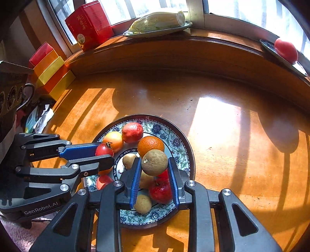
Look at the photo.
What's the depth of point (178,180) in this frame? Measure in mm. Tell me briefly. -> The camera is separated from point (178,180) by 83 millimetres.
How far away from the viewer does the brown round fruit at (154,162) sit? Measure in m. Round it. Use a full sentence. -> Relative to the camera, the brown round fruit at (154,162) sits at a depth of 0.11 metres.
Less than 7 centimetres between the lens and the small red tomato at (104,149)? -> no
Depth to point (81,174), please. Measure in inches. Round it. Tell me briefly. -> The distance between the lens and point (81,174) is 4 inches.
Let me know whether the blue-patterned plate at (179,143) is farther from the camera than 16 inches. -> no
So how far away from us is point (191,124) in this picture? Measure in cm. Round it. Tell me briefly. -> The z-distance from the camera to point (191,124) is 19 centimetres.
